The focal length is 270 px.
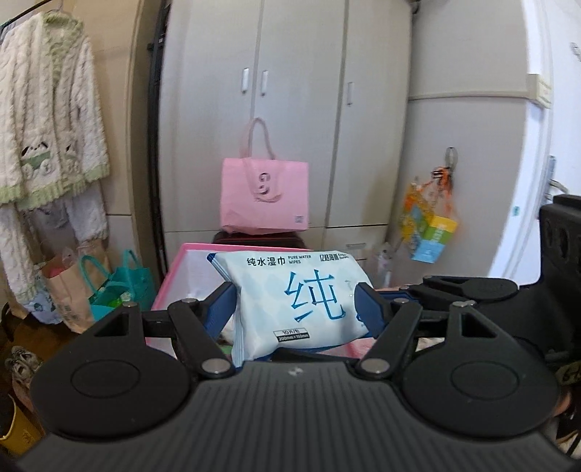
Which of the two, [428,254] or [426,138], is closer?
[428,254]

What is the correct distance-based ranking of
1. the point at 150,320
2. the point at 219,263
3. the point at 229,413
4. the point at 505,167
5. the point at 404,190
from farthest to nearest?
the point at 404,190, the point at 505,167, the point at 219,263, the point at 150,320, the point at 229,413

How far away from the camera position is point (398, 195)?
1238mm

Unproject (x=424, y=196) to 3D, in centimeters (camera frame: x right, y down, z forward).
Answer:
(48.4, -9.8, 91.4)

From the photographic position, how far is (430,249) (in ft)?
2.906

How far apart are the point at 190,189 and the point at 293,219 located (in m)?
0.414

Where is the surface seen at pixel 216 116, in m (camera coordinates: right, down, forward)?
(-0.283, -0.395, 0.914)

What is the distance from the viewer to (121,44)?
758 millimetres

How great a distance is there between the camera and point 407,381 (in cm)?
5.1

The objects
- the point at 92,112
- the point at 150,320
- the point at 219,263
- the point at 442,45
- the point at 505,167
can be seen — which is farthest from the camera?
the point at 442,45

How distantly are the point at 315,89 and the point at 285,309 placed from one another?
3.311ft

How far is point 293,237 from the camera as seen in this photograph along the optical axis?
102.5cm

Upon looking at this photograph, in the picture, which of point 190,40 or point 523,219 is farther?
point 190,40

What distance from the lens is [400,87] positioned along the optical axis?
105.2 centimetres

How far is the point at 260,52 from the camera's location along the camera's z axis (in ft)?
2.826

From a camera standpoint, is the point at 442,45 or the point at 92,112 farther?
the point at 442,45

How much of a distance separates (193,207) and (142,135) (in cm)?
44.2

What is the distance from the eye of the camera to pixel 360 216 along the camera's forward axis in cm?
124.8

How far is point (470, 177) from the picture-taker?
78.3cm

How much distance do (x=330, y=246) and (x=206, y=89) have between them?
87.2cm

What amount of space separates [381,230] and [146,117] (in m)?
1.257

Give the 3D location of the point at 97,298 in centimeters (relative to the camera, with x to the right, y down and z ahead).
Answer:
(-72.5, 27.8, 78.2)

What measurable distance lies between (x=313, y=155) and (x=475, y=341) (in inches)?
41.67
